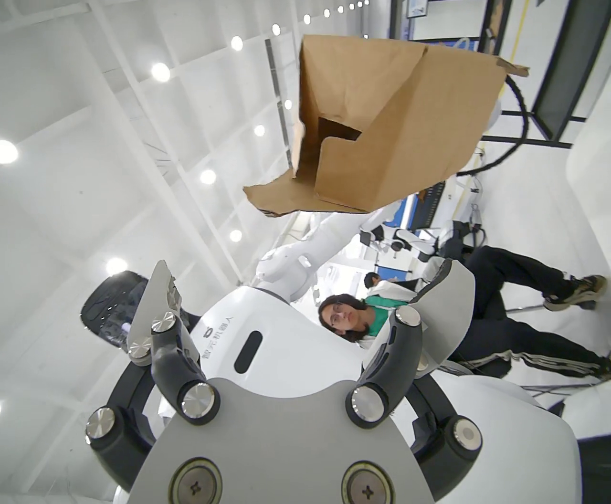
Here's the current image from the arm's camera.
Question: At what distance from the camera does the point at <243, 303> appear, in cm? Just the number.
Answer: 43

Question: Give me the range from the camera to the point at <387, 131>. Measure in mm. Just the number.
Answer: 113

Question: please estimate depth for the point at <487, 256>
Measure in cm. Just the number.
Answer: 86

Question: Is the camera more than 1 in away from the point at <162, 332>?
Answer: Yes.

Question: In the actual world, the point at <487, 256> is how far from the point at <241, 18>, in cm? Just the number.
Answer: 491

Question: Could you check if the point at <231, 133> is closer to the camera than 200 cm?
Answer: No.

